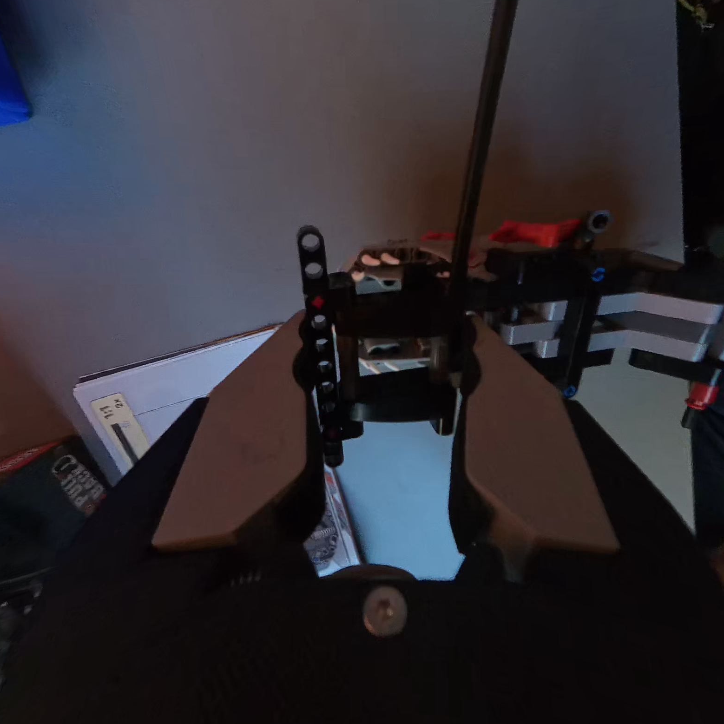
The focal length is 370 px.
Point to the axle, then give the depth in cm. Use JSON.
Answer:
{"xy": [484, 112], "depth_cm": 8.7}

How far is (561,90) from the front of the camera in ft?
0.580

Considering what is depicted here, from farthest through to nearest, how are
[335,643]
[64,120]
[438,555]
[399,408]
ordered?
[438,555]
[64,120]
[399,408]
[335,643]

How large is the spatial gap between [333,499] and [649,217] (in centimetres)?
25.2

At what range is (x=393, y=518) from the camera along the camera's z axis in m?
0.261

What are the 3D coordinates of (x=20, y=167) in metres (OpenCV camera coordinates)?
(-0.170, -0.098, 0.199)

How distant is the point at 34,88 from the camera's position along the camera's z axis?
7.39 inches

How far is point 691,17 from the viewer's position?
0.242 m

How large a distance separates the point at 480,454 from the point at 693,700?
0.139 ft

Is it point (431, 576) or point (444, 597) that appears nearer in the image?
point (444, 597)

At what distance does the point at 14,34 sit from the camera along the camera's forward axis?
0.181 metres

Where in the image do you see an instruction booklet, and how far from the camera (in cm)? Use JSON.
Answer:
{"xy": [175, 387], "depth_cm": 23.4}

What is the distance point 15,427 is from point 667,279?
352 millimetres

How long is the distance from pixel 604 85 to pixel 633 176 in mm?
48

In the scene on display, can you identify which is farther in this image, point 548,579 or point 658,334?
point 658,334

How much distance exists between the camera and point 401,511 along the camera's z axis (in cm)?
25.8

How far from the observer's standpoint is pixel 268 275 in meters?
0.212

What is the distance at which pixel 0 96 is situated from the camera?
0.509ft

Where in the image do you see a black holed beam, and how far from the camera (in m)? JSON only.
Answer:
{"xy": [317, 339], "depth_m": 0.121}

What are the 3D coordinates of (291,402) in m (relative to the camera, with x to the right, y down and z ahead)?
(-0.017, 0.010, 0.092)
